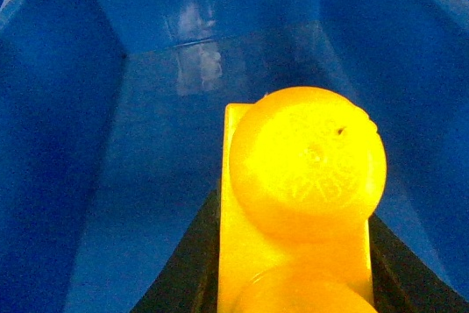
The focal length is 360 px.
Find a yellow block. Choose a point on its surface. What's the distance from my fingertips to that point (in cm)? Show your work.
Where the fingertips would meet: pixel (279, 204), depth ≈ 10.0 cm
Yellow block: pixel (304, 163), depth ≈ 6.3 cm
Forward = object depth - fingertip depth = 6.3 - 10.0 = -3.7 cm
Right of the fingertips ≈ 0.1 cm
Down from the fingertips ≈ -1.6 cm
Total distance = √(forward² + right² + down²) = √((-3.7)² + 0.1² + (-1.6)²) = 4.0 cm
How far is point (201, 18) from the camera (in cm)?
53.8
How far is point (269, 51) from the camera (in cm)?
52.0
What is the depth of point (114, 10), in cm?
50.5
